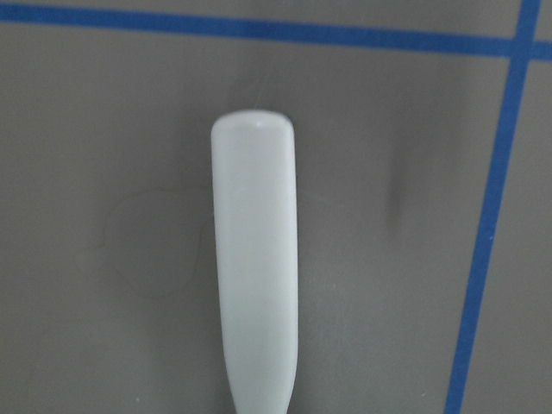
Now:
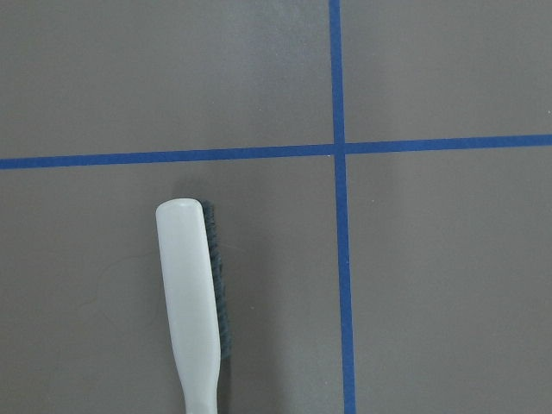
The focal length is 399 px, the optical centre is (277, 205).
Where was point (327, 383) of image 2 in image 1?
[424, 393]
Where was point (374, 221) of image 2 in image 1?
[549, 178]
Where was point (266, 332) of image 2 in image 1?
[348, 319]
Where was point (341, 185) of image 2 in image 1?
[511, 114]
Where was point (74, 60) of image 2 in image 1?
out of view
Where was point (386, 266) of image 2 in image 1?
[549, 249]
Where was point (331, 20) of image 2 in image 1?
out of view
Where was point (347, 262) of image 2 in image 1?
[490, 236]
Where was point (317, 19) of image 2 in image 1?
out of view
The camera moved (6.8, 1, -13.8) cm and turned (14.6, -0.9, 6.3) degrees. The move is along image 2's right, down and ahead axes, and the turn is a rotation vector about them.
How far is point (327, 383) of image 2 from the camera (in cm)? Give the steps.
Same point in image 1: (424, 393)
Lens distortion: small
Corrected for the turn = (424, 393) rotated by (-14.6, 0.9, -6.3) degrees = (487, 517)
Disparity in x = 487 - 327 = 160 px
Pixels from centre = 487 - 277 = 210 px
Depth = (focal length × move right - pixels from centre × move ahead) / disparity = (399 × 6.8 - 210 × (-13.8)) / 160 = (2713.2 - (-2898)) / 160 = 5611.2 / 160 = 35.1 cm
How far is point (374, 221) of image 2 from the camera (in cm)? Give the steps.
Same point in image 1: (549, 178)
Lens distortion: small
Corrected for the turn = (549, 178) rotated by (-14.6, 0.9, -6.3) degrees = (561, 250)
Disparity in x = 561 - 374 = 187 px
Pixels from centre = 561 - 277 = 284 px
Depth = (focal length × move right - pixels from centre × move ahead) / disparity = (399 × 6.8 - 284 × (-13.8)) / 187 = (2713.2 - (-3919.2)) / 187 = 6632.4 / 187 = 35.5 cm
